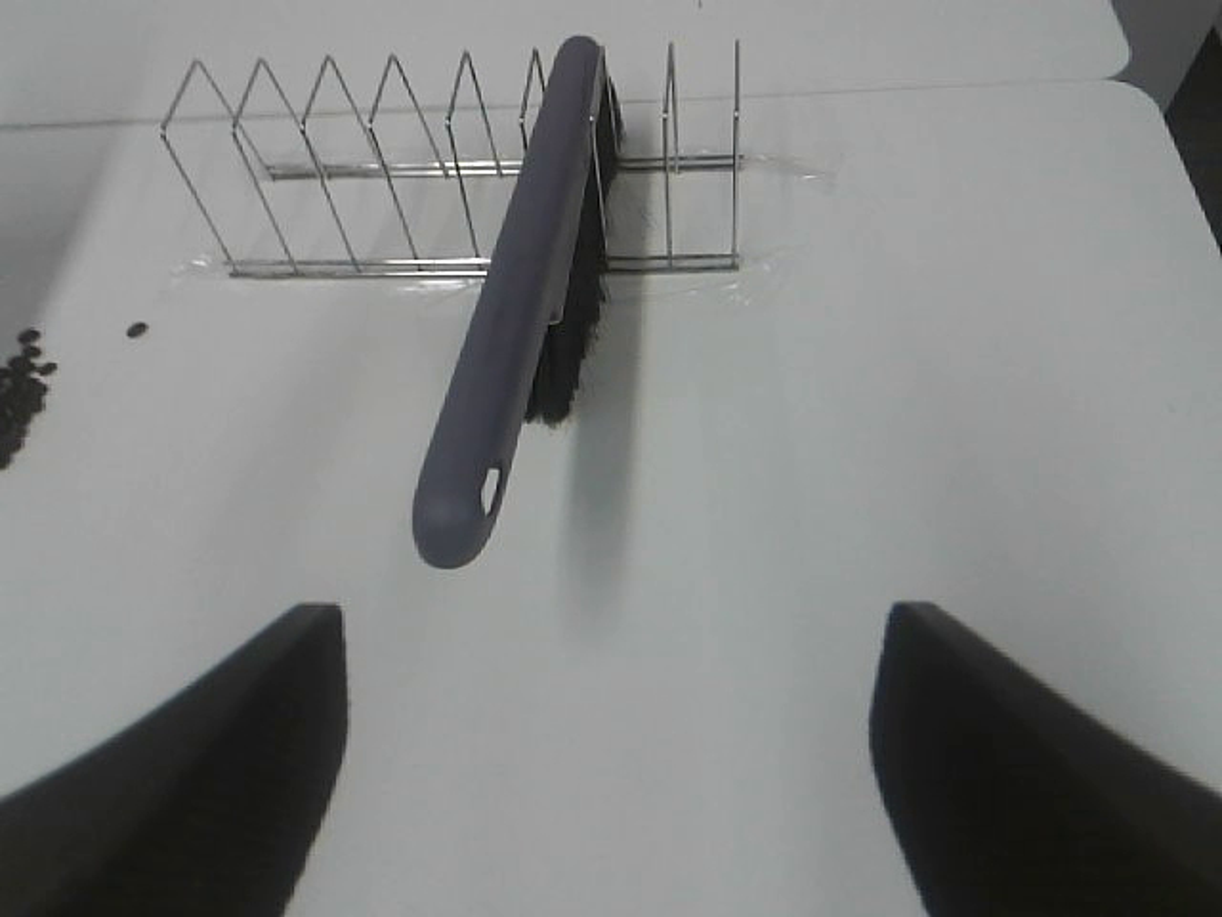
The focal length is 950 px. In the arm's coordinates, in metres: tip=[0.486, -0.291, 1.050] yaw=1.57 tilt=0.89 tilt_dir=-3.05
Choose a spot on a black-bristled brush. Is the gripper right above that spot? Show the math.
Black-bristled brush: pixel (524, 325)
Where the gripper would land: (676, 883)
Gap right in the picture ≈ -0.048 m
Gap up in the picture ≈ 0.185 m
Picture right, in the arm's axes = (cos(yaw), sin(yaw)) = (cos(1.57), sin(1.57)) = (0.001, 1.000)
Picture up, in the arm's axes = (-sin(yaw), cos(yaw)) = (-1.000, 0.001)
Move = gap right × picture right + gap up × picture up = -0.048 × (0.001, 1.000) + 0.185 × (-1.000, 0.001) = (-0.185, -0.048) m
Target = tip + move = (0.486, -0.291) + (-0.185, -0.048) = (0.301, -0.339) m
Distance to move = √((-0.185)² + (-0.048)²) = 0.191 m
Lined up (within 0.02 m)? 0.191 ≥ 0.02, so no
